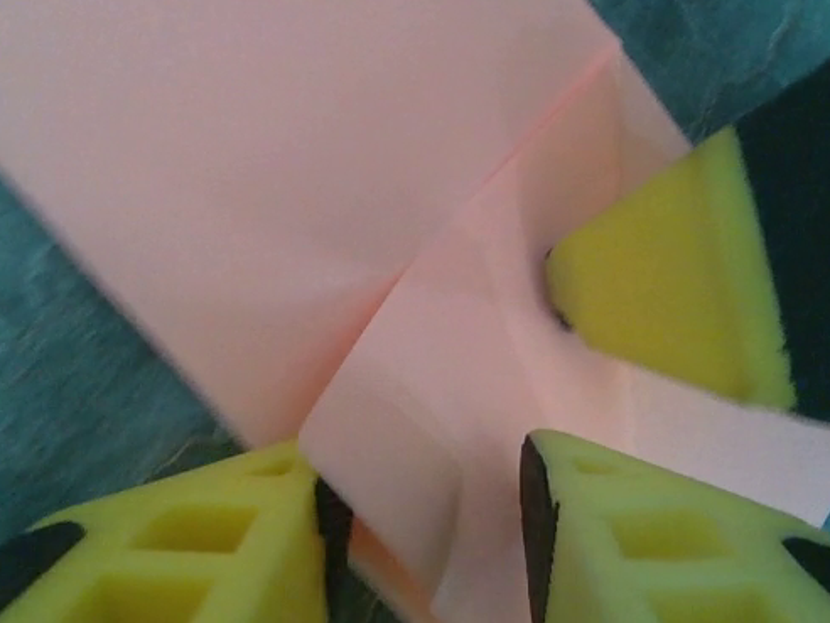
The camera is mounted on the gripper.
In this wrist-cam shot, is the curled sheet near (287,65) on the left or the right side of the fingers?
Should be left.
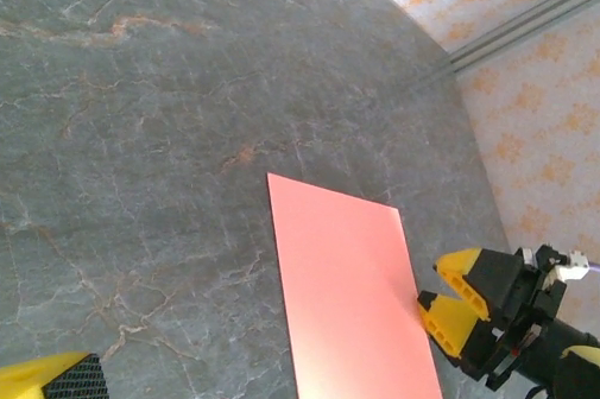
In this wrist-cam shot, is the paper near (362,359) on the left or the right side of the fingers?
Should be right.
